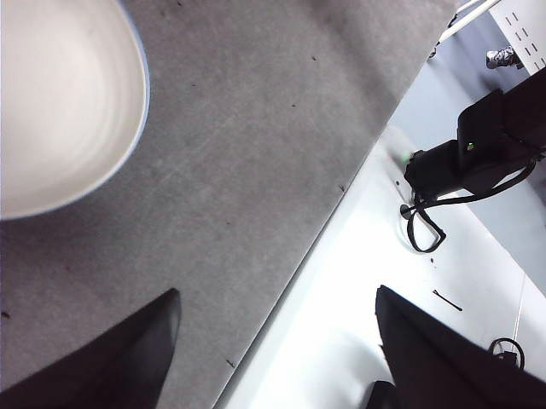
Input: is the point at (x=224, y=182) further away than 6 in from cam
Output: Yes
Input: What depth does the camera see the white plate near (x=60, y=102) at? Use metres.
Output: 0.274 m
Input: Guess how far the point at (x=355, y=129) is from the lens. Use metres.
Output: 0.472 m
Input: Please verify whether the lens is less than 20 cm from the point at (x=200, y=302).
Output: No
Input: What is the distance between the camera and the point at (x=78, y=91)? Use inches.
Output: 10.8 in
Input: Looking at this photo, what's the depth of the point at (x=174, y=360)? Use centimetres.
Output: 28.6 cm
